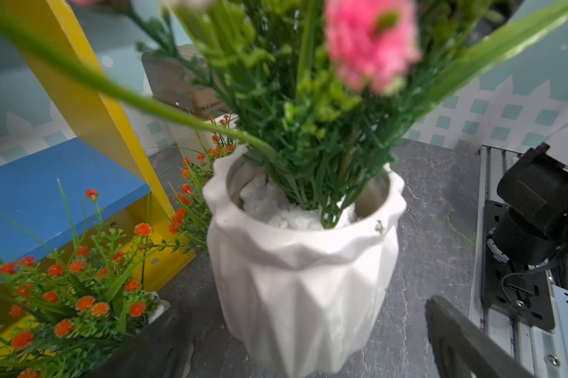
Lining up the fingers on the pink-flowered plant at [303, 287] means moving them 0.00 metres left and 0.03 metres up.
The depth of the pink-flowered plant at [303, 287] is 0.07 metres.
